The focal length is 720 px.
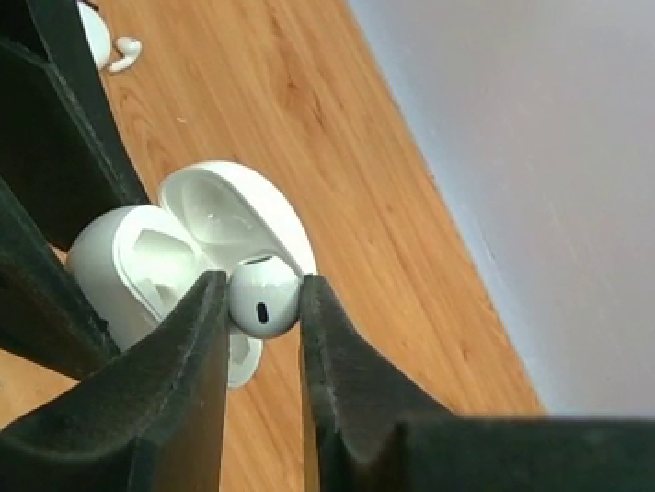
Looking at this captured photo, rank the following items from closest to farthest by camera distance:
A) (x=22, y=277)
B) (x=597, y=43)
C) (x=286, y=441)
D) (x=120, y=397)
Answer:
(x=120, y=397), (x=22, y=277), (x=286, y=441), (x=597, y=43)

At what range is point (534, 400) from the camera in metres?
0.75

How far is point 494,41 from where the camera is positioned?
2.243 feet

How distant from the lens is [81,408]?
0.262 ft

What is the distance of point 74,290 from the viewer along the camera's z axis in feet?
0.47

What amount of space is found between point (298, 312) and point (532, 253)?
0.64m

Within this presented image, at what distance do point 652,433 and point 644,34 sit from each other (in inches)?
26.09

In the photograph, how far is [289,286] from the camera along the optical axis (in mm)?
142

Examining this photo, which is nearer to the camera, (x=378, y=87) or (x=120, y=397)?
(x=120, y=397)

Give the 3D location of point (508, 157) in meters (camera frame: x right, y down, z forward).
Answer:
(0.180, -0.089, 0.717)

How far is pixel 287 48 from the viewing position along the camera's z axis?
2.009 feet

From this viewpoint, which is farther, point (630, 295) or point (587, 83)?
point (630, 295)

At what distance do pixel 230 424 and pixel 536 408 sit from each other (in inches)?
16.24

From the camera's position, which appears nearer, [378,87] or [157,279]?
[157,279]

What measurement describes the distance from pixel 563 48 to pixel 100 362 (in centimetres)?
60.2

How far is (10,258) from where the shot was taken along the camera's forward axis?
128 mm

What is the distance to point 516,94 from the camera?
691 millimetres

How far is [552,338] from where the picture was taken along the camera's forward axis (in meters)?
0.76

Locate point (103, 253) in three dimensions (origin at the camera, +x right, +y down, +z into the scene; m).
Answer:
(-0.044, 0.001, 0.140)

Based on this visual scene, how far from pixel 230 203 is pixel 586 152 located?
0.59 meters

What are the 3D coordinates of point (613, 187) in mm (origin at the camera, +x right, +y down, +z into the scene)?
(266, -56, 675)

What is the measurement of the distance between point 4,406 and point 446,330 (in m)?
0.41

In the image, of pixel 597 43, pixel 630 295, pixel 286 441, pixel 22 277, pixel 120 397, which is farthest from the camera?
pixel 630 295
